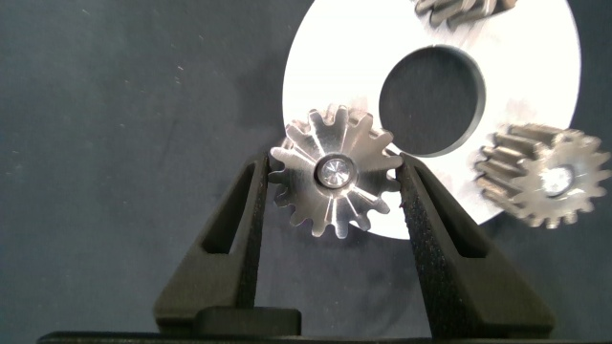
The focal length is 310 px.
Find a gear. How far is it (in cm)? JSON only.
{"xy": [335, 181], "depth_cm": 11.7}
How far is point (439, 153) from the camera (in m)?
0.157
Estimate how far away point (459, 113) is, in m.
0.155
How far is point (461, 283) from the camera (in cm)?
7.0
